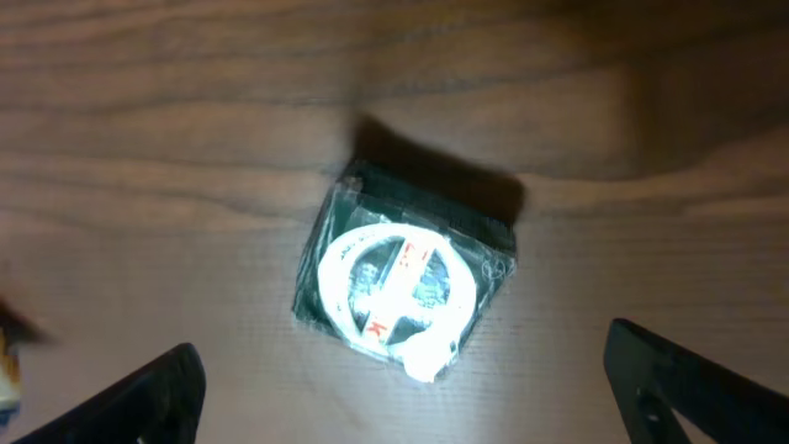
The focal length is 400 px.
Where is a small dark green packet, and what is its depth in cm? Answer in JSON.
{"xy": [407, 267], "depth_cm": 13.3}
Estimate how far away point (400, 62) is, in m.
0.129
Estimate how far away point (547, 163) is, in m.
0.134
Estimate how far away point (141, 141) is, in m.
0.157
